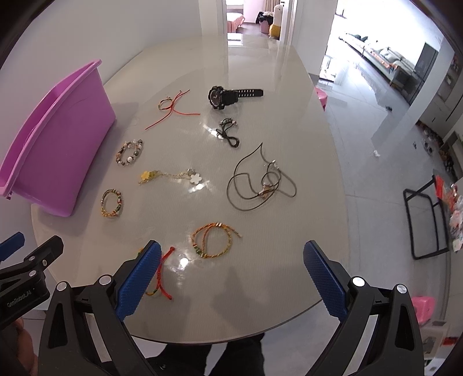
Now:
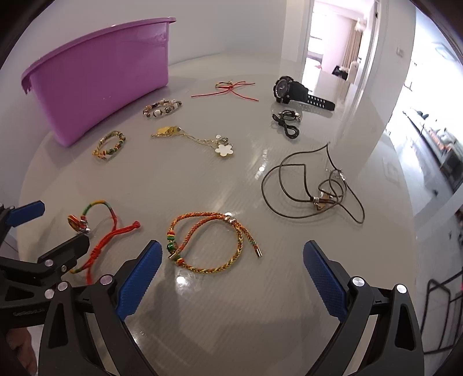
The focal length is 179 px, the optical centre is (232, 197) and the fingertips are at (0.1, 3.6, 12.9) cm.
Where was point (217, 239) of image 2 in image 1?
[216, 237]
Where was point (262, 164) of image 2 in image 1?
[222, 179]
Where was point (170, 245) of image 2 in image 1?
[197, 250]
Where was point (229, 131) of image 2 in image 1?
[190, 157]
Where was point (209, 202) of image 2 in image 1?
[203, 218]
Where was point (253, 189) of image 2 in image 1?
[223, 200]
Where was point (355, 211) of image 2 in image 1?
[289, 189]
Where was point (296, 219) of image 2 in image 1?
[253, 210]
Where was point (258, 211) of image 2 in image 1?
[230, 213]
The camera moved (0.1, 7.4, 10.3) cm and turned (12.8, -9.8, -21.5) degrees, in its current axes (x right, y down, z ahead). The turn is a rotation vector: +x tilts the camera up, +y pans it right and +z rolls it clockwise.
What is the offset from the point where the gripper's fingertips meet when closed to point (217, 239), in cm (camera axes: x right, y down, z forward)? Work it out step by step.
In image 1: (216, 237)
Lens distortion: small
Without the rotation = (216, 237) rotated by (-12.8, 9.8, 21.5) degrees = (224, 277)
Shift in y = 277 - 239 = 38 px
Pixels from centre = 277 - 197 = 80 px
Depth = (focal length × move down - pixels from centre × move ahead) / shift = (179 × 7.4 - 80 × 10.3) / 38 = (1324.6 - 824) / 38 = 500.6 / 38 = 13.2 cm
Right of the camera = (x - centre x) × depth / focal length = (217 - 232) × 13.2 / 179 = -1.1 cm
Down from the camera = (y - centre y) × depth / focal length = (239 - 197) × 13.2 / 179 = 3.1 cm
Offset = (right, down, depth) - fingertips = (-1.1, 3.1, 13.2) - (0.1, 3.6, 12.9) = (-1.2, -0.5, 0.3) cm
Would closing now pinch that exact spot? yes
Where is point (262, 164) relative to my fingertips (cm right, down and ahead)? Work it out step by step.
In image 1: (222, 179)
Lens distortion: small
Without the rotation = (222, 179) rotated by (-12.8, 9.8, 21.5) degrees = (252, 222)
Shift in y = 222 - 164 = 58 px
Pixels from centre = 222 - 197 = 25 px
Depth = (focal length × move down - pixels from centre × move ahead) / shift = (179 × 7.4 - 25 × 10.3) / 58 = (1324.6 - 257.5) / 58 = 1067.1 / 58 = 18.4 cm
Right of the camera = (x - centre x) × depth / focal length = (262 - 232) × 18.4 / 179 = 3.1 cm
Down from the camera = (y - centre y) × depth / focal length = (164 - 197) × 18.4 / 179 = -3.4 cm
Offset = (right, down, depth) - fingertips = (3.1, -3.4, 18.4) - (0.1, 3.6, 12.9) = (3.0, -7.0, 5.5) cm
Would closing now pinch that exact spot? no
